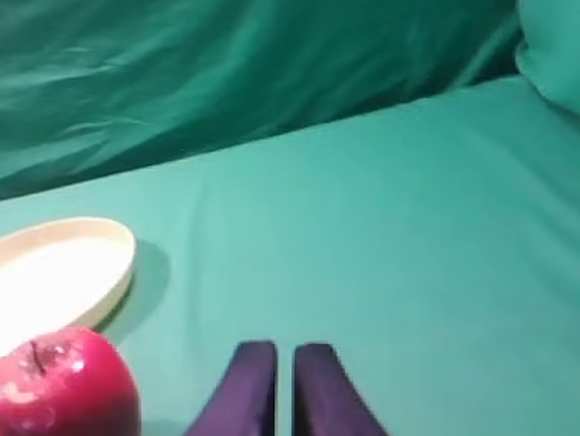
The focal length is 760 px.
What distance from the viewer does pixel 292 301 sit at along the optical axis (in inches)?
19.00

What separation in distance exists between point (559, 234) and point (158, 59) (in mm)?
428

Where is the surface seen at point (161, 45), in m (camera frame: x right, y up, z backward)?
(-0.125, 0.168, -0.728)

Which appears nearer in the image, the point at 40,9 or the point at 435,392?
the point at 435,392

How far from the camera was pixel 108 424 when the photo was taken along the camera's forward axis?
0.360 meters

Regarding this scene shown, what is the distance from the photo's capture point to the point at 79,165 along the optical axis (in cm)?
78.8

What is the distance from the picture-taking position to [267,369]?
10.7 centimetres

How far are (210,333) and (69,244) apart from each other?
20.6cm

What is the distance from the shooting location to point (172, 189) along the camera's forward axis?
2.239 feet

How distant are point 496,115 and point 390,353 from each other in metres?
0.299

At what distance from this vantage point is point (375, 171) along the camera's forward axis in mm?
609

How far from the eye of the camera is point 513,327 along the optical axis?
16.11 inches

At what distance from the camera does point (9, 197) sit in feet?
2.642

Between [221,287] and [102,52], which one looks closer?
[221,287]

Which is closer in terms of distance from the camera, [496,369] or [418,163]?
[496,369]

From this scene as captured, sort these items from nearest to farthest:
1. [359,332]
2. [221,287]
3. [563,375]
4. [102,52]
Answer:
[563,375] < [359,332] < [221,287] < [102,52]

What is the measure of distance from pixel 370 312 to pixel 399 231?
0.285 feet

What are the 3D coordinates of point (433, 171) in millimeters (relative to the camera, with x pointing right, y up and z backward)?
(110, 36, -583)

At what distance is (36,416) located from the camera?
34.6 cm

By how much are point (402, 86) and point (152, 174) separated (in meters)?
0.261

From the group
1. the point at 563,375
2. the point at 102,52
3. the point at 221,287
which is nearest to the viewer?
the point at 563,375

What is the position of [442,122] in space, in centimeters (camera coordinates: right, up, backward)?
(13.2, 8.3, -65.6)

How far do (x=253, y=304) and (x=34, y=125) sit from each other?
15.52 inches
